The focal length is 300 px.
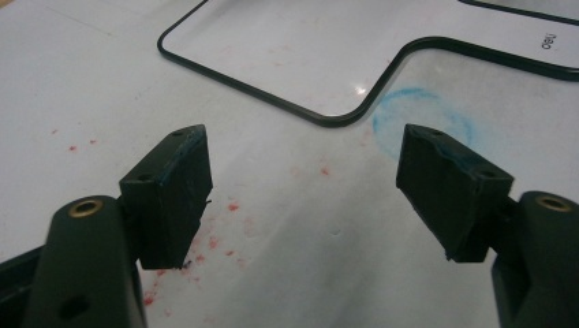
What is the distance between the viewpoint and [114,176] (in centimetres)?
15.7

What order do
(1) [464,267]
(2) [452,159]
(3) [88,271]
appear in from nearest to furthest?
(3) [88,271]
(2) [452,159]
(1) [464,267]

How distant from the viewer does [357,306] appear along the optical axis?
0.356 ft

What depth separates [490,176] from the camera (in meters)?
0.07

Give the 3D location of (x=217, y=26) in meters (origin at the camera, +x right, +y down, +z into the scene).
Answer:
(-0.051, -0.098, 0.211)

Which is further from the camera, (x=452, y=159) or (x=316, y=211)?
(x=316, y=211)

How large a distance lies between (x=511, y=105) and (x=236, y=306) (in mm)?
156

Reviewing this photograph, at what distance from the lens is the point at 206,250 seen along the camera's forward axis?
0.13 metres

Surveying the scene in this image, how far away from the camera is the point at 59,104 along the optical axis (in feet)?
0.65

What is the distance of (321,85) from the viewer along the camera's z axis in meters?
0.16

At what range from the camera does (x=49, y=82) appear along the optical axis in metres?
0.21

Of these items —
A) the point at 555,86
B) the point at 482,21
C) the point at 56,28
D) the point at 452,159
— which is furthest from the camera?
the point at 56,28

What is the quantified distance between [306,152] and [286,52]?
74mm

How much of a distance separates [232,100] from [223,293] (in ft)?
0.34

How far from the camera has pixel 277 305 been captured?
4.43 inches

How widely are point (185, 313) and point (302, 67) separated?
0.454 ft

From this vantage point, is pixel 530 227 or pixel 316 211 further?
pixel 316 211

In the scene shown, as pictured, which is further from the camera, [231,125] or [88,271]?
[231,125]

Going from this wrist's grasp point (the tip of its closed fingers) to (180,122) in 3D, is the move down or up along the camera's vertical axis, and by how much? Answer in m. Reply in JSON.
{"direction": "up", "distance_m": 0.019}

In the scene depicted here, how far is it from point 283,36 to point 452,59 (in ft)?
0.34

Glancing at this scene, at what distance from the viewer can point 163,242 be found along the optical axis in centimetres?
7.8

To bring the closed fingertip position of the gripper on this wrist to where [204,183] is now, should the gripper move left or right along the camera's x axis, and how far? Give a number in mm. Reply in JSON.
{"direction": "left", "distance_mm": 34}

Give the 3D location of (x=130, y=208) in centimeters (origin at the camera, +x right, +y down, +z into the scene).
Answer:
(-4.1, 1.1, 7.5)

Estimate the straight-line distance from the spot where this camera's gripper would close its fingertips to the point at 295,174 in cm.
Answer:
3.5

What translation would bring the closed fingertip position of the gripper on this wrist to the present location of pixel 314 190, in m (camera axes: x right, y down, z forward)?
(0.007, 0.017, 0.028)

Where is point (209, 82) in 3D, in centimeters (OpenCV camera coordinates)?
(-5.0, -5.1, 18.4)

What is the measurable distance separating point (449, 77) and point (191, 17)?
0.18 metres
